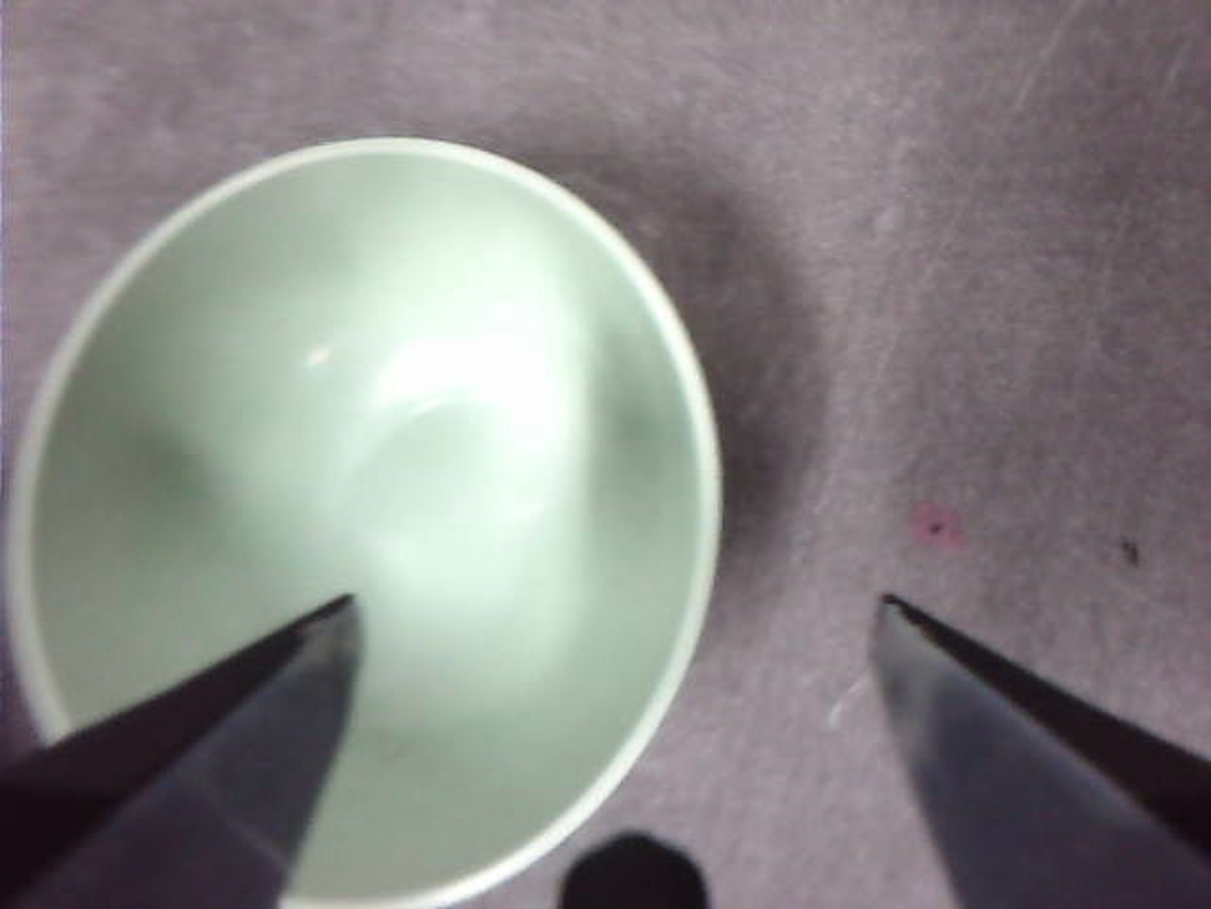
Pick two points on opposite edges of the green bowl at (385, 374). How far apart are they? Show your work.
Real span: about 12.3 cm
Opposite edges: (85, 309), (663, 712)
Span in pixels = sqrt((663 - 85)^2 + (712 - 309)^2) = 705 px
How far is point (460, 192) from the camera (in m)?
0.167
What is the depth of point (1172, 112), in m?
0.185
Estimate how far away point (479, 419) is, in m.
0.206
